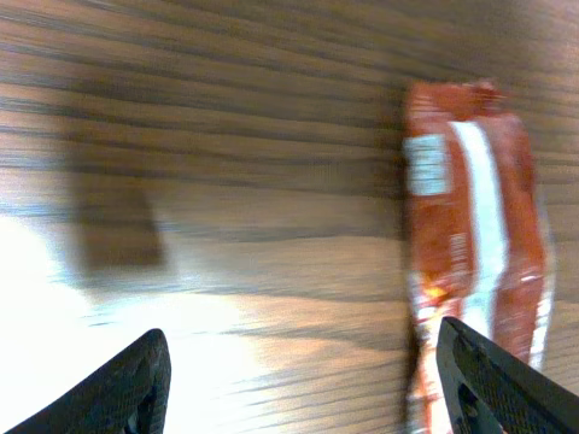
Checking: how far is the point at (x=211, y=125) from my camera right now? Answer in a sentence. In camera coordinates, the point at (x=211, y=125) has a depth of 11.6 centimeters.
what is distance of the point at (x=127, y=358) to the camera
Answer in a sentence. The camera sees the point at (x=127, y=358) at a depth of 7.7 centimeters.
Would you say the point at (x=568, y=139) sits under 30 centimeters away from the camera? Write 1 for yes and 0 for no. 1
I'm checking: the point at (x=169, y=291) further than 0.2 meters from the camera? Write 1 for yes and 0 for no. 0
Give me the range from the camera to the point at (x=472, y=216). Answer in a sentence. The depth of the point at (x=472, y=216) is 12.3 centimeters.
